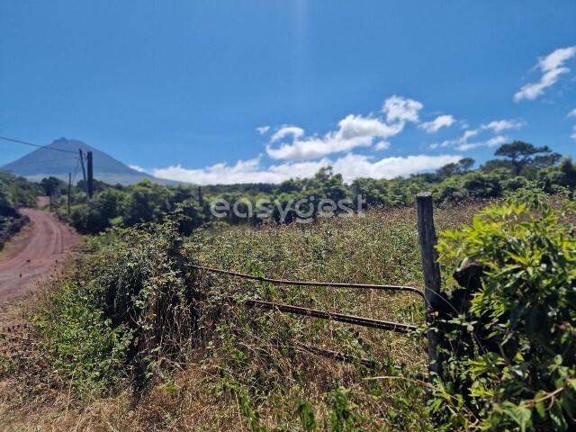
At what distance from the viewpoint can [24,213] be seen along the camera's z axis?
2973 cm

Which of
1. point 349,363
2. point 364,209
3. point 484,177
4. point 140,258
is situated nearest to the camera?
point 349,363

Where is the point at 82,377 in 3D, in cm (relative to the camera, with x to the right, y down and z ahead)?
(-207, 163, 320)

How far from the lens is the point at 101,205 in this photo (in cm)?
2633

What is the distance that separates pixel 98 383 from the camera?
310cm

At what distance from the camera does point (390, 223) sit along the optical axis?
6.27 m

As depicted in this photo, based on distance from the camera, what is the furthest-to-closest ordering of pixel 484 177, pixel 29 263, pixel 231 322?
pixel 484 177
pixel 29 263
pixel 231 322

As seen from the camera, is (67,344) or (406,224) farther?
(406,224)

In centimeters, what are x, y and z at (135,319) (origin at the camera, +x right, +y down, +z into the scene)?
(-189, 129, 394)

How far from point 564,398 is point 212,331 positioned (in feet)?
9.14

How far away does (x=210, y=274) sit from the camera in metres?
3.72

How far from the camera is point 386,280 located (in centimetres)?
404

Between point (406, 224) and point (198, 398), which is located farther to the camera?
point (406, 224)

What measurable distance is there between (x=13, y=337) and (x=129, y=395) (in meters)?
2.49

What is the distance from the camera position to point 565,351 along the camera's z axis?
1.25 meters

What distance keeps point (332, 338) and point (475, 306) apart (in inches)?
46.5

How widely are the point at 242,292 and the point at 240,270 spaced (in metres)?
0.61

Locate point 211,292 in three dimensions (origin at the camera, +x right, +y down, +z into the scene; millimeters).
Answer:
(-818, 818, 3414)

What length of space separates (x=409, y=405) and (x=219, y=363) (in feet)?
5.31

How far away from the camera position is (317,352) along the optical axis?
261cm

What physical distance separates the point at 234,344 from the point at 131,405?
104 centimetres

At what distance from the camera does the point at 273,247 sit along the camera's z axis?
4.75m
